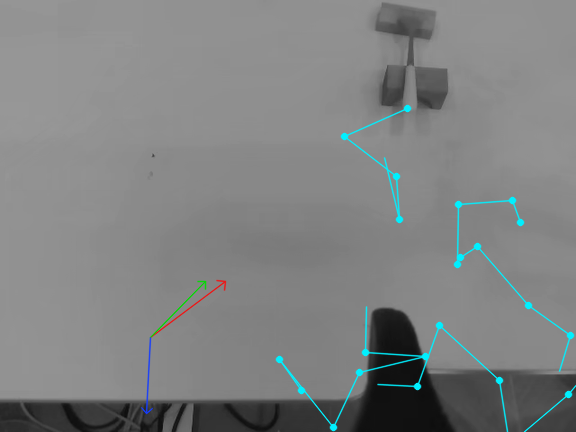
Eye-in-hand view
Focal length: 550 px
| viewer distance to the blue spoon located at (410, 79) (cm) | 55 |
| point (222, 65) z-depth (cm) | 60 |
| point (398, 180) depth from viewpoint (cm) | 54 |
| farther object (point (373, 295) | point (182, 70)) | point (182, 70) |
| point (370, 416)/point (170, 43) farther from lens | point (170, 43) |
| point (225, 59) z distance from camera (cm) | 60 |
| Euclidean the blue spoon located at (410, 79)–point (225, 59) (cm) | 20 |
